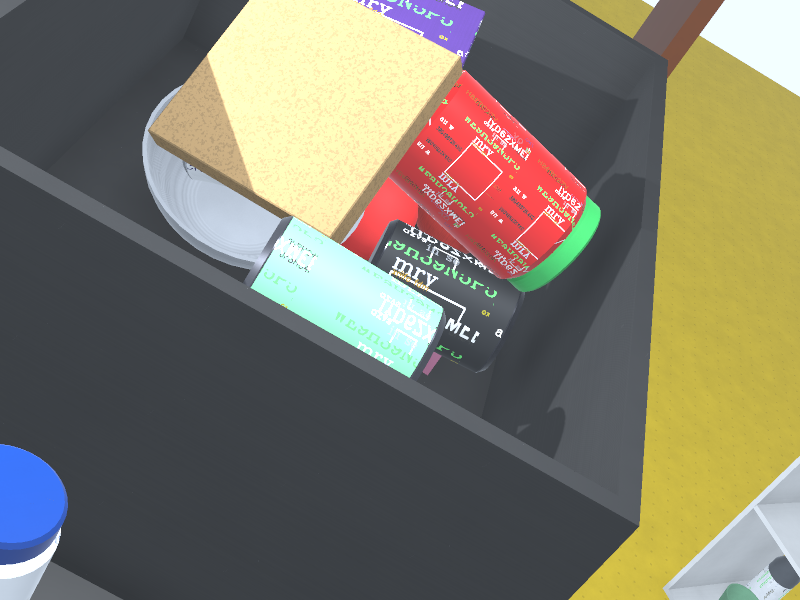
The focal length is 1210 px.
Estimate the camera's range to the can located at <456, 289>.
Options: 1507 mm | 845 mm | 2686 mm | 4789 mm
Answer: 845 mm
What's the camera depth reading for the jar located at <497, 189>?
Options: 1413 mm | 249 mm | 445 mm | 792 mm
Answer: 792 mm
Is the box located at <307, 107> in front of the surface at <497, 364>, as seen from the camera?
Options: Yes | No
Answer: Yes
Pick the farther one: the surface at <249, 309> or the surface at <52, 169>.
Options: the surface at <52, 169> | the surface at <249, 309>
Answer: the surface at <52, 169>
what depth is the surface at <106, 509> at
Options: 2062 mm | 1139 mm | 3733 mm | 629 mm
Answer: 629 mm
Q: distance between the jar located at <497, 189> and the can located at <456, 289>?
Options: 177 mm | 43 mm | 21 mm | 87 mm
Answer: 87 mm
